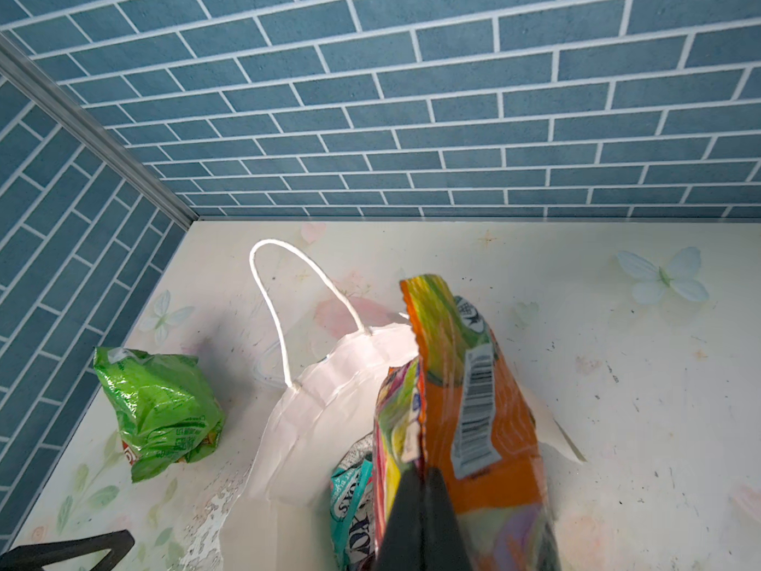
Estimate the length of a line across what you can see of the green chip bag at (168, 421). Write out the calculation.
Real size ≈ 14.9 cm
Opposite edges: (145, 352), (182, 460)
Size in pixels = sqrt((182 - 145)^2 + (460 - 352)^2) = 114 px
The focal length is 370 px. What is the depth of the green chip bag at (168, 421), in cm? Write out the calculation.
Distance from the camera = focal length * real size / size in pixels = 370 * 14.9 / 114 = 48.4 cm
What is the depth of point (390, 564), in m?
0.061
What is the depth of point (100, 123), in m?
0.668
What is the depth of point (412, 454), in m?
0.090
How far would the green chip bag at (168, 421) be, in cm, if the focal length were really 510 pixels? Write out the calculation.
Distance from the camera = focal length * real size / size in pixels = 510 * 14.9 / 114 = 66.7 cm
